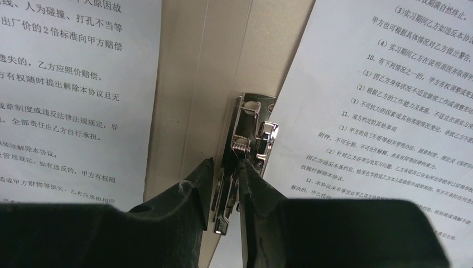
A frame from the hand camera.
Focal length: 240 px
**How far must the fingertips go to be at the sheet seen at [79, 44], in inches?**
4

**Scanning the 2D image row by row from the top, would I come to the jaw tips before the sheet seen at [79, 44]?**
no

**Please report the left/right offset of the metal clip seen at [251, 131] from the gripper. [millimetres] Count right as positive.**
17

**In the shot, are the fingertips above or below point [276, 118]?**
below

